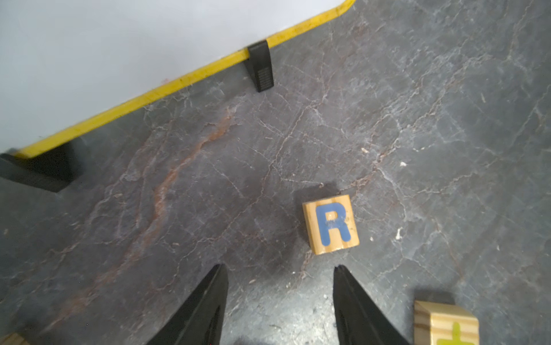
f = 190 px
Prompt: Seen from the camera, does reaching the block @ 328,213 from its right put the hand between the yellow plus and the block @ 328,213?
Response: Yes.

Prompt: Counting everything to the gripper's left as seen by the camera, is the yellow plus one of the things counted?
Response: No.

Prompt: Using the usual image convention with the origin at the top-left corner, which has a smaller row index: the yellow plus or the block @ 328,213?
Response: The block.

